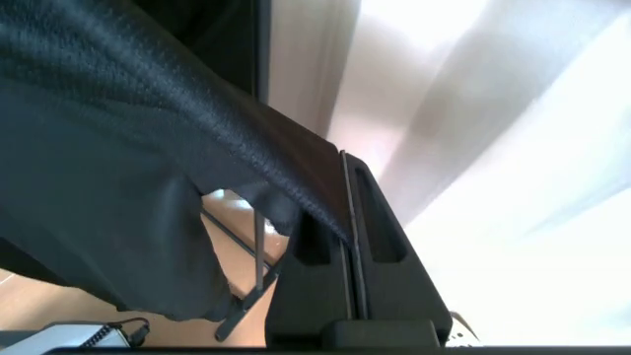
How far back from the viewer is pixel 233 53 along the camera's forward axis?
0.59m

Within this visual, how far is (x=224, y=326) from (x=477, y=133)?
0.97 metres

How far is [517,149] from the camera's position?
43.5cm

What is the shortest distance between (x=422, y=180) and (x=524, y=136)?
214 mm

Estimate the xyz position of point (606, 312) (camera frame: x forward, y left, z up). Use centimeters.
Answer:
(50.4, -47.4, -21.6)

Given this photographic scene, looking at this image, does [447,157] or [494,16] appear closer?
[494,16]

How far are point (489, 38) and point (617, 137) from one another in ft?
0.58

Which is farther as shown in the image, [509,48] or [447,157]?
[447,157]

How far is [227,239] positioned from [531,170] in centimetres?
104.7

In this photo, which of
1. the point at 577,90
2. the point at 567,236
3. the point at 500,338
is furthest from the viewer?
the point at 500,338

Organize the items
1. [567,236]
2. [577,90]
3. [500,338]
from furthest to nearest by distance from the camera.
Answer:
[500,338]
[567,236]
[577,90]

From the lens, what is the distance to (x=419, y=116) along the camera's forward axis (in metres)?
0.53

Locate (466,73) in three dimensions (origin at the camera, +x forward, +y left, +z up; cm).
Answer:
(42.6, -20.8, 14.1)

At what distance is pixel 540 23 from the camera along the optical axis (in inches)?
12.96

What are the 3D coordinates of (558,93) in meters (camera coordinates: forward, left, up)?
(0.357, -0.281, 0.097)

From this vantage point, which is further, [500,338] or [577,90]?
[500,338]

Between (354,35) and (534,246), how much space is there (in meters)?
0.45

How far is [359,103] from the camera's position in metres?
0.59

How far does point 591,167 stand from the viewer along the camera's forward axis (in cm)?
38.3

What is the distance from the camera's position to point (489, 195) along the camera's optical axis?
0.52 metres

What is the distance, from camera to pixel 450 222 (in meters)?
0.63

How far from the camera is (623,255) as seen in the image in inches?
16.76

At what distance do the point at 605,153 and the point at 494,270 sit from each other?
0.34 metres
